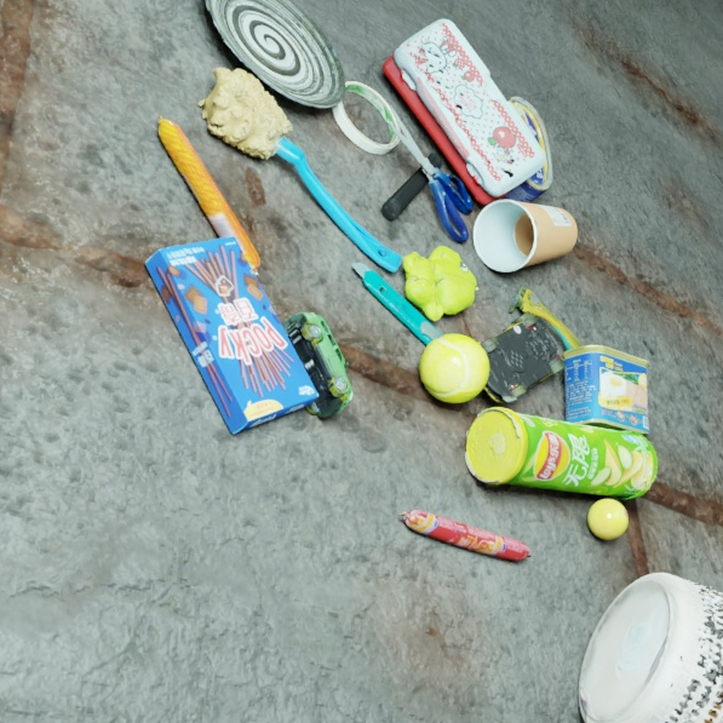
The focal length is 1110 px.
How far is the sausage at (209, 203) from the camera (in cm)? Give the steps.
Opposite edges: (160, 118), (254, 270)
True size ≈ 15.4 cm
Apparent size = √((254 − 160)² + (270 − 118)²) = 179 px
Depth = focal length × true size / apparent size = 1110 × 15.4 / 179 = 95.5 cm
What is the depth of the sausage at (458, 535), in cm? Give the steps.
Opposite edges: (401, 516), (528, 556)
True size ≈ 11.7 cm
Apparent size = √((528 − 401)² + (556 − 516)²) = 133 px
Depth = focal length × true size / apparent size = 1110 × 11.7 / 133 = 97.6 cm
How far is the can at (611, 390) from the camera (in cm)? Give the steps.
Opposite edges: (606, 346), (606, 426)
True size ≈ 8.5 cm
Apparent size = 426 − 346 = 80 px
Depth = focal length × true size / apparent size = 1110 × 8.5 / 80 = 117.9 cm
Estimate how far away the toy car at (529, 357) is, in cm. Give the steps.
Opposite edges: (484, 390), (560, 337)
True size ≈ 9.4 cm
Apparent size = √((560 − 484)² + (390 − 337)²) = 93 px
Depth = focal length × true size / apparent size = 1110 × 9.4 / 93 = 112.2 cm
